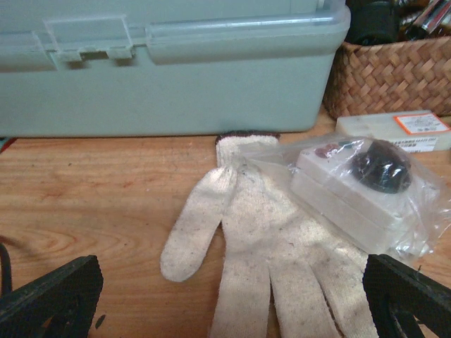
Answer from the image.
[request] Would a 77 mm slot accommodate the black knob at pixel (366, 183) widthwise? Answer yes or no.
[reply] yes
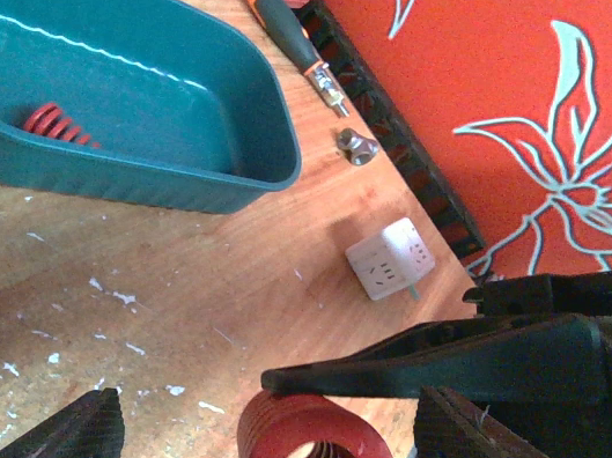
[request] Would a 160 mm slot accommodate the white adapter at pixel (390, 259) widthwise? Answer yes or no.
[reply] yes
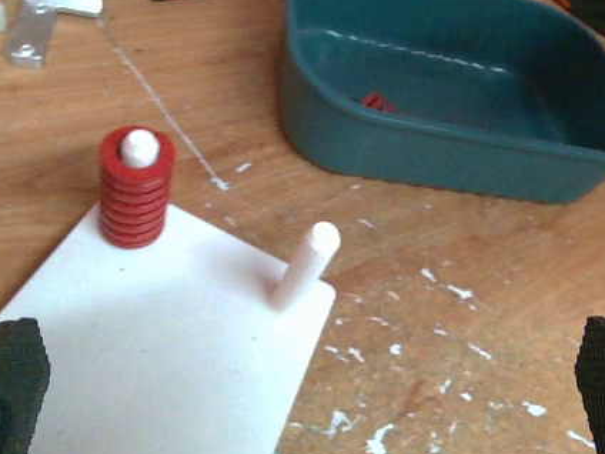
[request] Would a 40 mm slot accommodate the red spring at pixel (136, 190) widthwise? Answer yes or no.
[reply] yes
